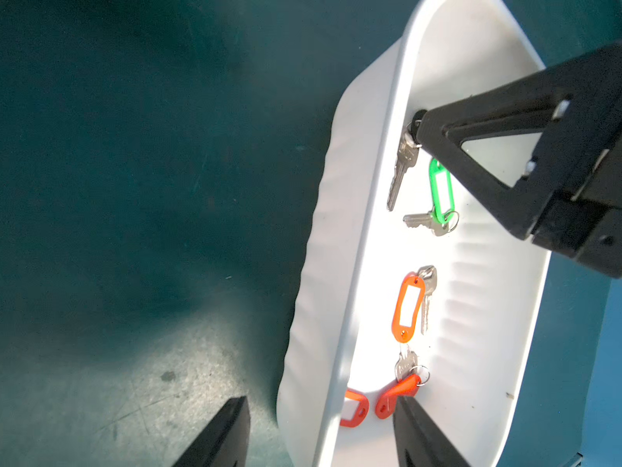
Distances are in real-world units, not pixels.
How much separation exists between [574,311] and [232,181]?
0.543 metres

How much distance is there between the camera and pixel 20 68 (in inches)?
3.72

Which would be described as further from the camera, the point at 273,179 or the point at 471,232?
the point at 471,232

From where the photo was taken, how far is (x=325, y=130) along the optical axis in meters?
0.150

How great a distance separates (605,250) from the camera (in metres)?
0.079

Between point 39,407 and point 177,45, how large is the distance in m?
0.145

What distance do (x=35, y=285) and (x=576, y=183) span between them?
193 millimetres

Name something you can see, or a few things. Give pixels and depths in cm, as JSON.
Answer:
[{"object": "black-tagged key", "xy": [401, 169], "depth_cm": 16.8}]

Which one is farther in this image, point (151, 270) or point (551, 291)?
point (551, 291)

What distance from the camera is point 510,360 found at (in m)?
0.165

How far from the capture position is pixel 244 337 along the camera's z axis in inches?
5.46

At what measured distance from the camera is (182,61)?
0.116 metres

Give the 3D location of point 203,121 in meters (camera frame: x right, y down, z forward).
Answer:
(-0.047, -0.046, 0.121)

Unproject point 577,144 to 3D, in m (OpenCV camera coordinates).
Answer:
(0.089, -0.028, 0.085)

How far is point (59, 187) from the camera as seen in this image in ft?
0.330

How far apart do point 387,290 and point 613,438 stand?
0.681 meters

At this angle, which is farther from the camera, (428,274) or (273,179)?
(428,274)

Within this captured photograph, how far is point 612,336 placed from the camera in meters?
0.462
